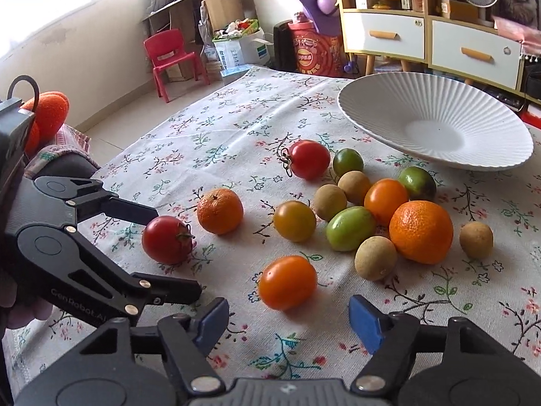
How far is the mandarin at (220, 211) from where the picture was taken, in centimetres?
20.3 cm

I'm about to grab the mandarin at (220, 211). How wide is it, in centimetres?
3.6 cm

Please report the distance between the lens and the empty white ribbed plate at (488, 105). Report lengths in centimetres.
23.9 cm

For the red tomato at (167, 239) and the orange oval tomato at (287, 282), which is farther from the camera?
The red tomato

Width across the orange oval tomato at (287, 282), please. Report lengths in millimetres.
35 mm

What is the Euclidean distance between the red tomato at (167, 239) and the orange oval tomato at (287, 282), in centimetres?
9.4 cm

